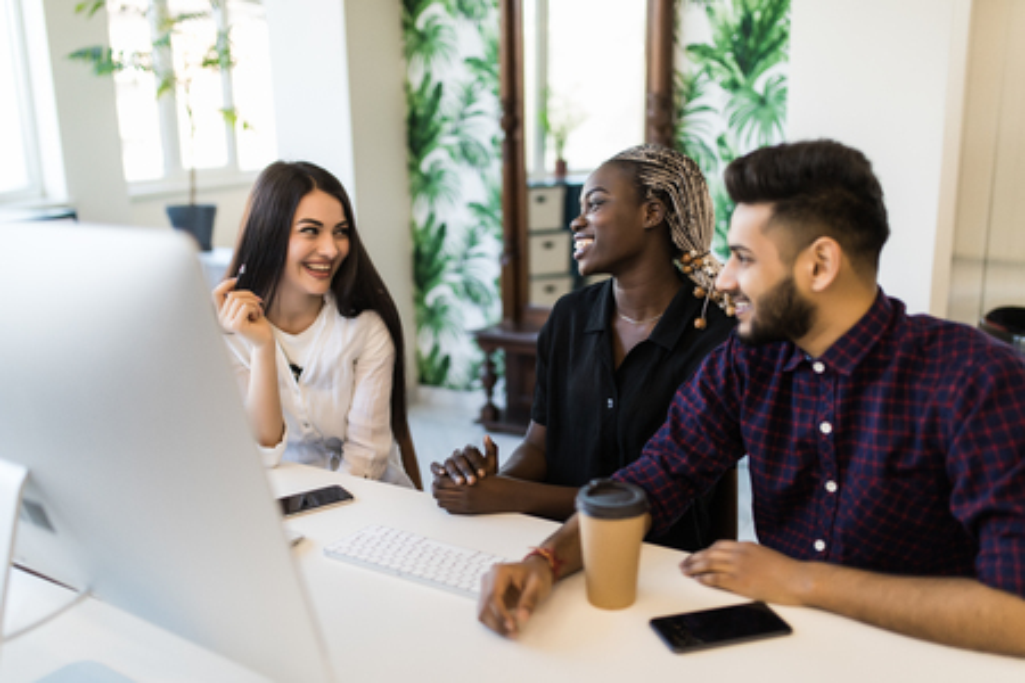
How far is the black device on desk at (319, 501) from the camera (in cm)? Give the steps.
Opposite edges: (280, 507), (347, 491)
Actual size across the line of sight ~ 10.7 cm
Size in pixels = sqrt((347 - 280)**2 + (507 - 491)**2) = 69 px
Focal length ~ 870 px
Distance = focal length * actual size / size in pixels = 870 * 10.7 / 69 = 134.9 cm
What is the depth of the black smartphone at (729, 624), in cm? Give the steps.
Opposite edges: (658, 636), (780, 616)
Actual size across the line of sight ~ 13.4 cm
Size in pixels = sqrt((780 - 658)**2 + (636 - 616)**2) = 124 px
Distance = focal length * actual size / size in pixels = 870 * 13.4 / 124 = 94.0 cm
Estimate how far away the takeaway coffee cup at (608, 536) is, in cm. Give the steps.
Opposite edges: (612, 479), (612, 609)
Actual size across the line of sight ~ 14.7 cm
Size in pixels = 609 - 479 = 130 px
Distance = focal length * actual size / size in pixels = 870 * 14.7 / 130 = 98.4 cm
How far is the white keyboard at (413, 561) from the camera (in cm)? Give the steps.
Opposite edges: (325, 547), (479, 589)
Actual size across the line of sight ~ 20.8 cm
Size in pixels = sqrt((479 - 325)**2 + (589 - 547)**2) = 160 px
Distance = focal length * actual size / size in pixels = 870 * 20.8 / 160 = 113.1 cm
